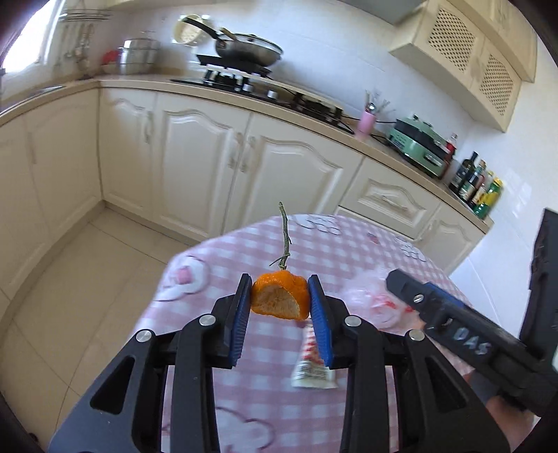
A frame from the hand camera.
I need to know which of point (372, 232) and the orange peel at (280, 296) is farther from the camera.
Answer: Point (372, 232)
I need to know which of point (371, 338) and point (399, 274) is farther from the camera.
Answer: Point (399, 274)
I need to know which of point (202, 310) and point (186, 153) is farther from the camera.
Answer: Point (186, 153)
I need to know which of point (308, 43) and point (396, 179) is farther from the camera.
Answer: Point (308, 43)
